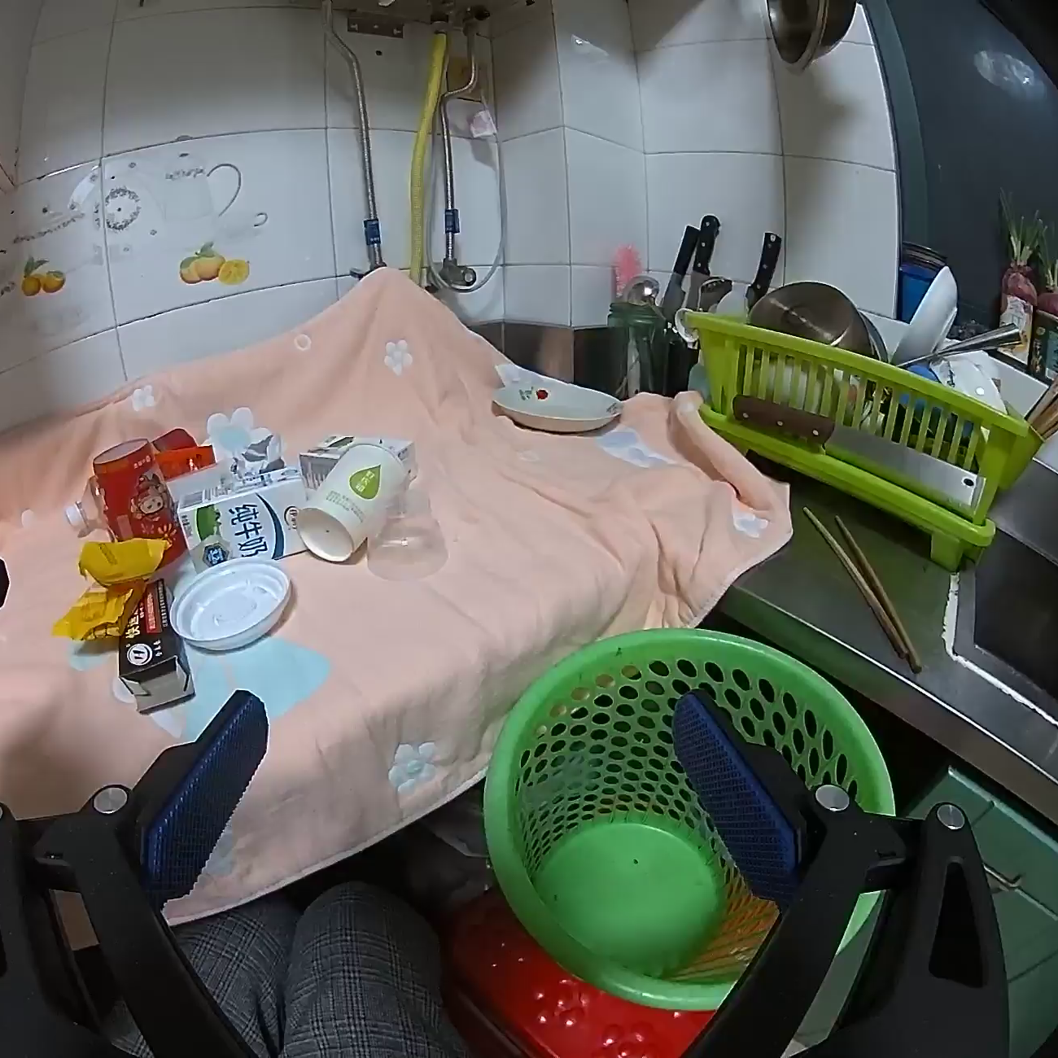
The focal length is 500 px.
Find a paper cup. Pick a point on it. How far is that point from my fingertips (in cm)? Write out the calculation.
Where the fingertips would meet: pixel (469, 691), depth ≈ 12.9 cm
Paper cup: pixel (351, 504), depth ≈ 36.5 cm
Ahead = object depth - fingertip depth = 36.5 - 12.9 = 23.6 cm
Right of the fingertips ≈ -8.6 cm
Down from the fingertips ≈ -7.3 cm
Distance = sqrt(ahead^2 + right^2 + down^2) = sqrt(23.6^2 + (-8.6)^2 + (-7.3)^2) = 26.2 cm
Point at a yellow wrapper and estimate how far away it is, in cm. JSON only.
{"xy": [129, 560], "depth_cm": 30.9}
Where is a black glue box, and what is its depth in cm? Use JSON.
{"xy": [151, 652], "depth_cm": 27.8}
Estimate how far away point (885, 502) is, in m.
0.375
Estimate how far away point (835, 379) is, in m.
0.382
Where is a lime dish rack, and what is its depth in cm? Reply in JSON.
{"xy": [866, 395], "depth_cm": 36.4}
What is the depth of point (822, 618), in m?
0.310
